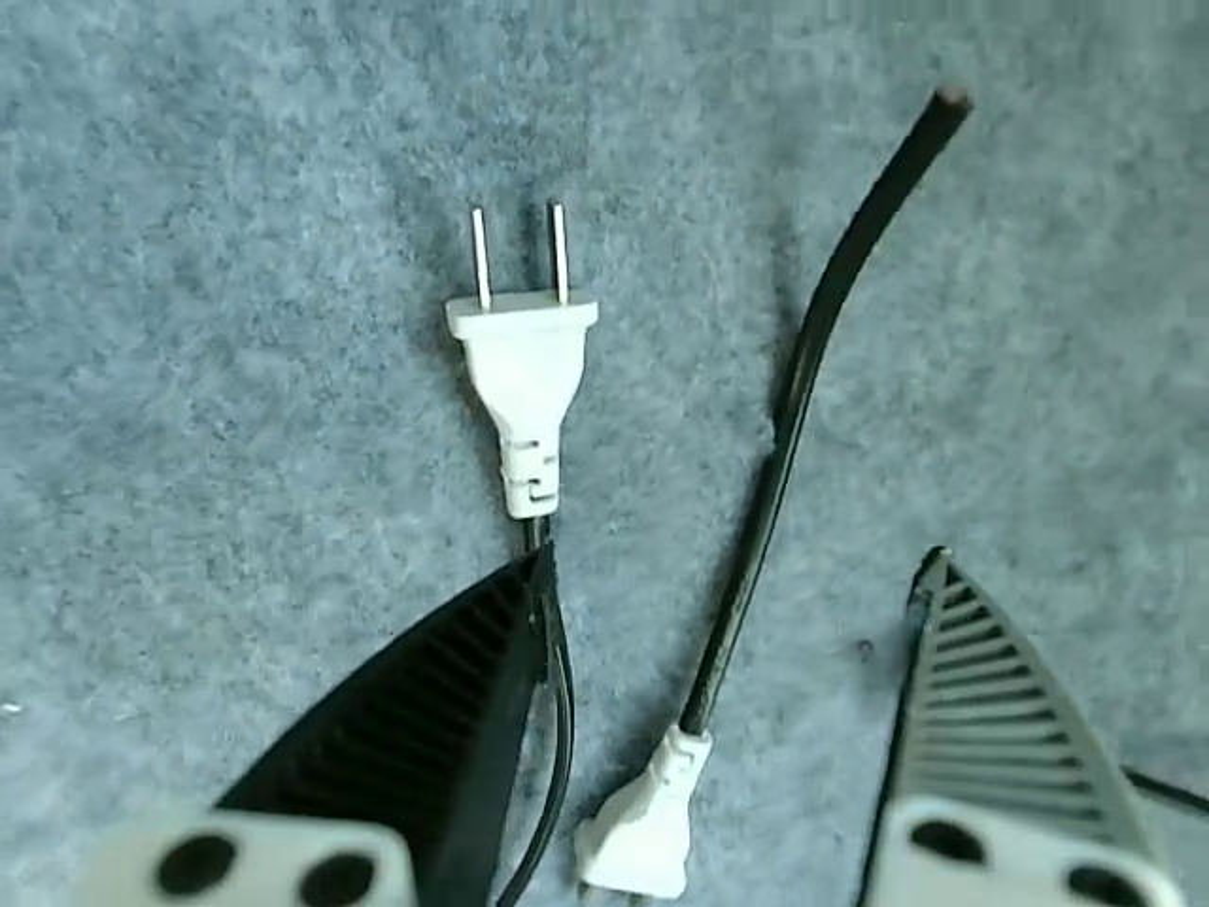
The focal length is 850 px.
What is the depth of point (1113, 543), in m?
0.169
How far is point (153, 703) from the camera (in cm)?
16.8
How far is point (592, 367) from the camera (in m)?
0.149
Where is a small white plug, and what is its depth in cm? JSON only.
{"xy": [522, 339], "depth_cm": 13.5}
